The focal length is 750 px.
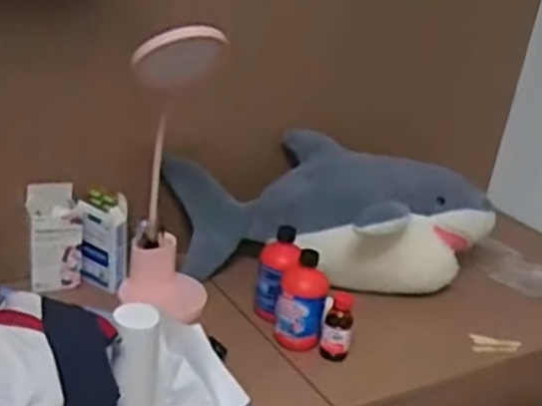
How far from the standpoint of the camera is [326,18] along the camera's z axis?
183.0cm

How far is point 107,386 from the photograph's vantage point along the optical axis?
79.6 cm

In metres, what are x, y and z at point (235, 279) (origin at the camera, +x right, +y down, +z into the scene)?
(-0.063, 0.134, 1.301)

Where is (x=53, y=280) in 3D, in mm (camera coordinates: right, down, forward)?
(-357, 127, 1206)

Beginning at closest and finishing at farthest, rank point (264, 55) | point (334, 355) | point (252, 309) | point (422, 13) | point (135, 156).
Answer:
point (334, 355), point (252, 309), point (135, 156), point (264, 55), point (422, 13)

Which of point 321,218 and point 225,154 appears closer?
point 321,218

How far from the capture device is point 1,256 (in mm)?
1230

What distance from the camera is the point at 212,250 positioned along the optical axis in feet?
4.281

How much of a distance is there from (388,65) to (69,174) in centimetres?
94.4

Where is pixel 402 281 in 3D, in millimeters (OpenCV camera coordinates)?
(223, 135, 1291)

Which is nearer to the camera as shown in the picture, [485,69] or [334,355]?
[334,355]

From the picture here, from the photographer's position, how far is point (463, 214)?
4.276 ft

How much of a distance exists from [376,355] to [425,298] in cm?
20.1

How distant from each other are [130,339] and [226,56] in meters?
0.891

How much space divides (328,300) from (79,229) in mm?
415

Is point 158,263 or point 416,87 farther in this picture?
point 416,87

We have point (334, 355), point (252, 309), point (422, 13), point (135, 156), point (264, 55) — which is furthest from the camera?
point (422, 13)

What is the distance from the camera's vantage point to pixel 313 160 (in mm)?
1347

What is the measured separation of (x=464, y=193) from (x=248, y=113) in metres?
0.602

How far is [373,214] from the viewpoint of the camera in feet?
3.898

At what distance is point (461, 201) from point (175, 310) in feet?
1.729

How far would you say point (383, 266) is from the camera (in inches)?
49.90

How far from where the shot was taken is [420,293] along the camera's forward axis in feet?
4.341
